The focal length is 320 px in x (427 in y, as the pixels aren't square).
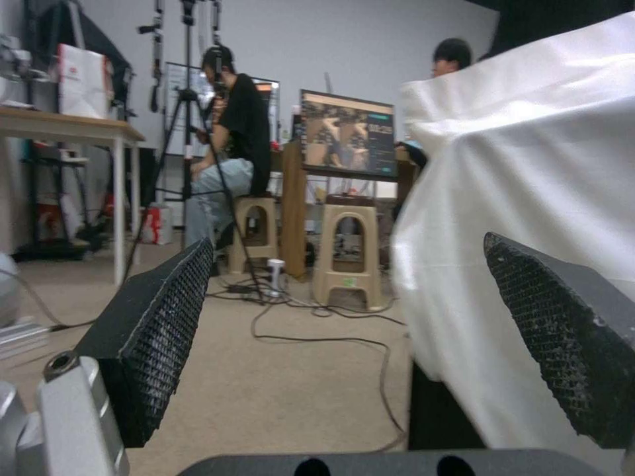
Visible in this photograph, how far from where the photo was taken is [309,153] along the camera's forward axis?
1754 mm

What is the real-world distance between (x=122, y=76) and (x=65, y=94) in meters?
1.141

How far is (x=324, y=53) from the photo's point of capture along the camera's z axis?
164.71 inches

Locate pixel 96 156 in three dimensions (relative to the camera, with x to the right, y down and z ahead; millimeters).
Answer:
(-2441, -671, 3496)

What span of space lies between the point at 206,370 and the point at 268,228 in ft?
4.465

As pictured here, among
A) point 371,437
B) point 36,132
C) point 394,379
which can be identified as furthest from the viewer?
point 36,132

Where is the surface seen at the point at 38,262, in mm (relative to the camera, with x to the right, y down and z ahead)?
(-1792, 116, 2026)

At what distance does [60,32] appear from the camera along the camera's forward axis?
2377 millimetres

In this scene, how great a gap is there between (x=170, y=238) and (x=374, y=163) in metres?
2.159

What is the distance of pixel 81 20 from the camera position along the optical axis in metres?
2.573

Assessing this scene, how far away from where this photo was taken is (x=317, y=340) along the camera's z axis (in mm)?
1320

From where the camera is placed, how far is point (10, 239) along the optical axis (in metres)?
2.047

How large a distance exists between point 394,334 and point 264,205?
1284mm

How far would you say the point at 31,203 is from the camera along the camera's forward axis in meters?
2.293

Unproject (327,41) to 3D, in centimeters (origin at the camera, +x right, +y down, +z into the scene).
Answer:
(10.0, -191.4, 417.6)

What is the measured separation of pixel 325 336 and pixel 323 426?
52.8 cm

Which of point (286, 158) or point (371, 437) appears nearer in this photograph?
point (371, 437)

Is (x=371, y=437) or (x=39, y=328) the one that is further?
(x=39, y=328)

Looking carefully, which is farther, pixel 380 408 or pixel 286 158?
pixel 286 158

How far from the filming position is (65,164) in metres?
2.469

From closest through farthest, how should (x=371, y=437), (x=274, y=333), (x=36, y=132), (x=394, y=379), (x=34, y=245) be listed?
(x=371, y=437) → (x=394, y=379) → (x=274, y=333) → (x=36, y=132) → (x=34, y=245)

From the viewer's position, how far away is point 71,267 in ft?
6.567

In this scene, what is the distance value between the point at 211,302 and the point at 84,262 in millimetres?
1115
